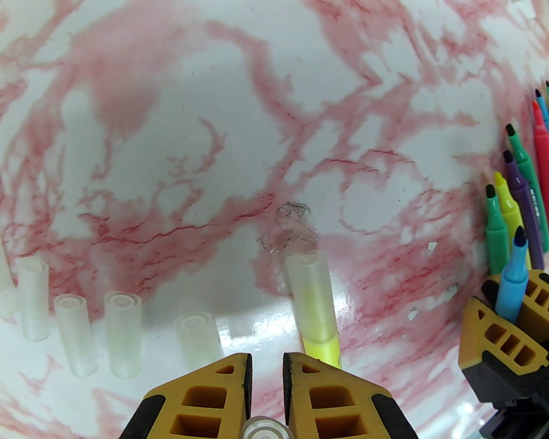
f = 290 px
Question: What's the distance from my viewpoint to the worktop @ 214,129?
a. 30.7 cm
b. 5.6 cm
c. 9.9 cm
d. 17.4 cm
Answer: c

Question: More than 4 cm between the camera and point 345,85?
a. Yes
b. No
Answer: a

Question: Of the two, point 346,28 and point 459,172, which one is farther back?
a. point 346,28
b. point 459,172
Answer: b

Question: Any idea how far the worktop @ 214,129 is from point 346,28?
a. 7.2 cm
b. 13.4 cm
c. 3.9 cm
d. 2.1 cm
Answer: a

Question: How far is point 140,360 from where the picture was taken?
a. 5.8 cm
b. 11.0 cm
Answer: b

